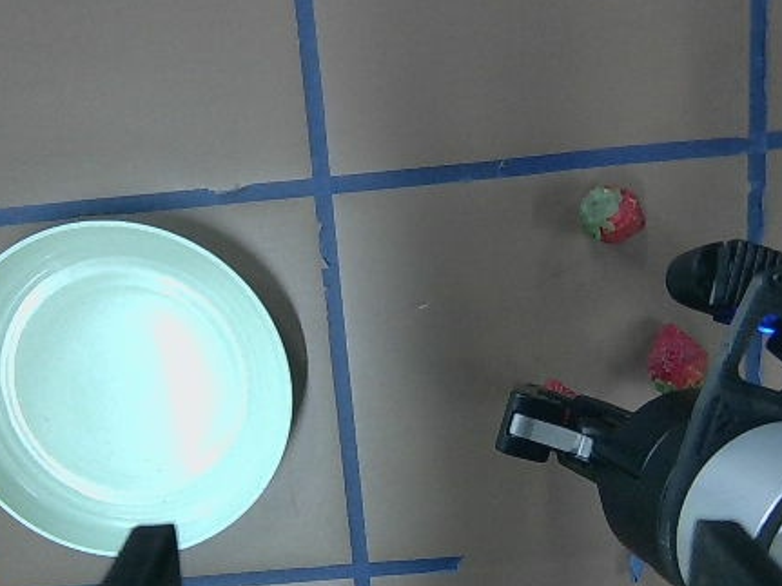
**Question:** How much should the end effector move right or left, up or down, and forward or back to get to the strawberry near (608,211) in cm? Return JSON. Use signs: + is left and down and forward.
**Answer:** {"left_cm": -10.5, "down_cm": -4.5, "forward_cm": 30.3}

**Question:** Must the end effector translate rightward to align with the plate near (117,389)? Return JSON.
**Answer:** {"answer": false}

**Question:** Along the approach vector, what's the offset from the TCP to the plate in cm? Return JSON.
**Answer:** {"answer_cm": 32.7}

